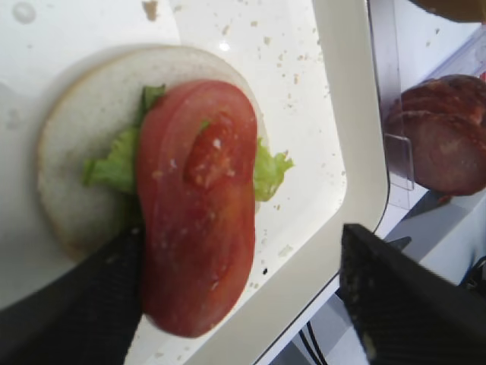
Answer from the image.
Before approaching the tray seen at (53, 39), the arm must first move 6 cm to the left and 6 cm up.
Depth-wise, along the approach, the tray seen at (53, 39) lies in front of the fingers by 2 cm.
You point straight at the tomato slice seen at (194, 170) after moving 2 cm to the left and 3 cm up.
